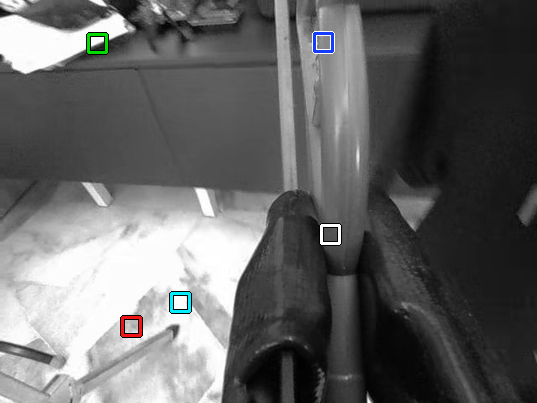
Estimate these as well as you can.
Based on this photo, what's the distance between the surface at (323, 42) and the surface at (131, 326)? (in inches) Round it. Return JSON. {"estimate_in": 38}
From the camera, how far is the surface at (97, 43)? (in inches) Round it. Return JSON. {"estimate_in": 27}
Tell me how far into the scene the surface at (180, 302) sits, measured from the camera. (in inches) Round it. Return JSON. {"estimate_in": 36}
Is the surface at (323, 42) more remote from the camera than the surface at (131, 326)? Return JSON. {"estimate": false}
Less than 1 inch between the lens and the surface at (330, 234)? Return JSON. {"estimate": false}
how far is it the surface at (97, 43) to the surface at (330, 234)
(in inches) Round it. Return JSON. {"estimate_in": 31}
